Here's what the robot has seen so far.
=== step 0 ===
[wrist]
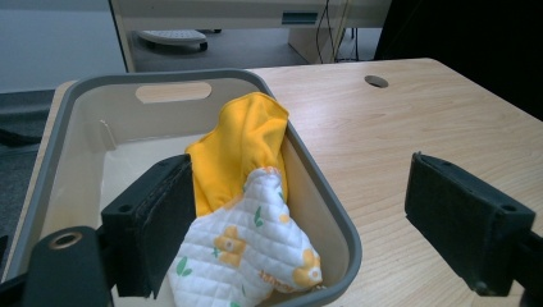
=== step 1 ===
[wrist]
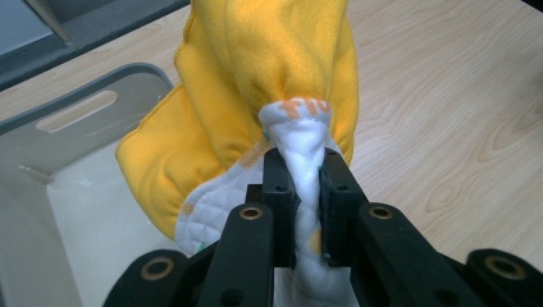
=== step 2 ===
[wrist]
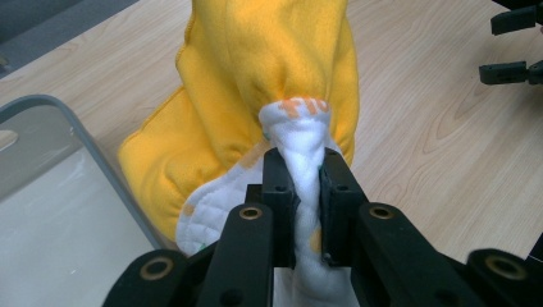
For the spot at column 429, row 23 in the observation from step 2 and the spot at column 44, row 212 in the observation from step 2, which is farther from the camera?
the spot at column 429, row 23 in the observation from step 2

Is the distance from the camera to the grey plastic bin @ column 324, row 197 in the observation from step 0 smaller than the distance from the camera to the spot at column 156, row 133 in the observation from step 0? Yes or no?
yes

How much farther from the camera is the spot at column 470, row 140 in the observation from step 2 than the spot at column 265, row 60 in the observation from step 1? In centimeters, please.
23.8 cm

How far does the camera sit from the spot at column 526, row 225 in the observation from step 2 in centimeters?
about 28.5 cm

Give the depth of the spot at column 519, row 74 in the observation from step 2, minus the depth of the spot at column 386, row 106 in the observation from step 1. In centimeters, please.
-8.1 cm

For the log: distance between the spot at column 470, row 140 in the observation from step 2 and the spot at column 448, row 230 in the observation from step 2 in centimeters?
about 11.7 cm

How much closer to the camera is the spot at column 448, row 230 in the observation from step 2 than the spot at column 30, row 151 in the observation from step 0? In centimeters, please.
82.9 cm

